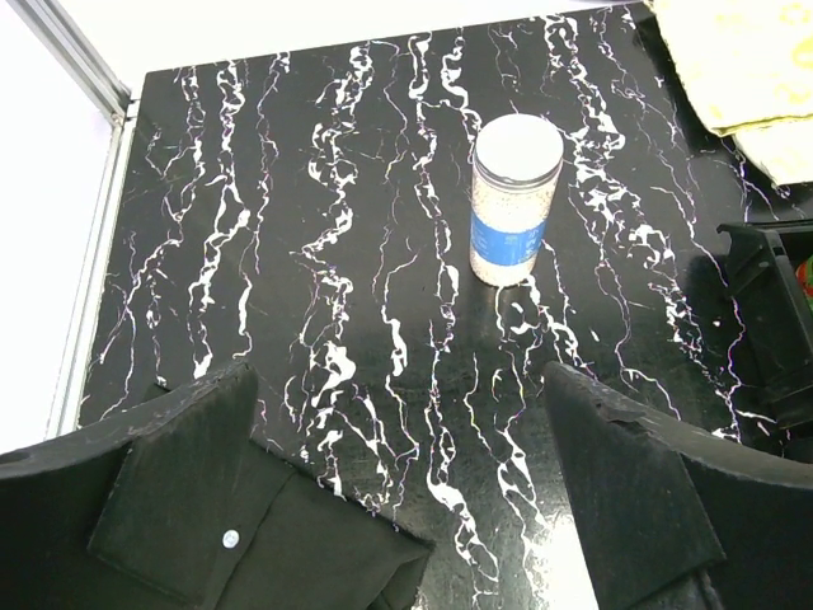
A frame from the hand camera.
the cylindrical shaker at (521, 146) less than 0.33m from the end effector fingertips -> yes
